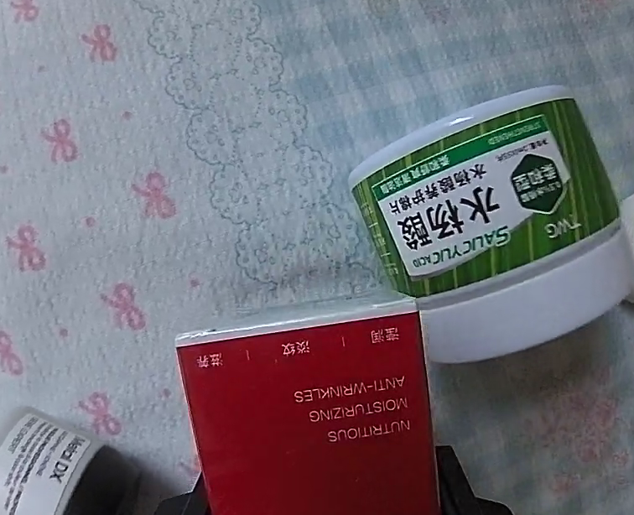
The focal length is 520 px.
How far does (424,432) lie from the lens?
0.080 metres

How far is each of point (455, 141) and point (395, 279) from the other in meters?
0.042

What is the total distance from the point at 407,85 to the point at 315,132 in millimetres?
37

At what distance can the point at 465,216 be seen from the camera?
11.1cm

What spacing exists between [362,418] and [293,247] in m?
0.090

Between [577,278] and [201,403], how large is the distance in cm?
8.5

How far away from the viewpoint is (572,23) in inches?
7.02

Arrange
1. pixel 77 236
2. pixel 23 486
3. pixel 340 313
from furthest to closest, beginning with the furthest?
pixel 77 236 > pixel 23 486 > pixel 340 313

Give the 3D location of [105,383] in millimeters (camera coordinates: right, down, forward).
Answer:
(-70, 40, 156)

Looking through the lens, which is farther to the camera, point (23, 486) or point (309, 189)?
point (309, 189)

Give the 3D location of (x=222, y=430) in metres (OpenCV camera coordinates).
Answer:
(-0.016, 0.028, 0.081)

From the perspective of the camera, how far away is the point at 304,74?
167 millimetres

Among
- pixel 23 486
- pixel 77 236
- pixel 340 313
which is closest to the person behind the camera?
pixel 340 313

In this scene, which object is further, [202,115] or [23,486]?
[202,115]

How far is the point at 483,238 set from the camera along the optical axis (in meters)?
0.110

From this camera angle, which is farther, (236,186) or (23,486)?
(236,186)

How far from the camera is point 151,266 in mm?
159

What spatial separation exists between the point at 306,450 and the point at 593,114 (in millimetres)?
171

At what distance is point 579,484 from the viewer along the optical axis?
6.62 inches

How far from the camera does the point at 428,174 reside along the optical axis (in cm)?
11.3

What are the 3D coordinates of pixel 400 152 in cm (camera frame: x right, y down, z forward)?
(1.9, -2.4, 11.6)

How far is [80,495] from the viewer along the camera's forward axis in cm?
11.5

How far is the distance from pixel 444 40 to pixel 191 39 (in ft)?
0.290
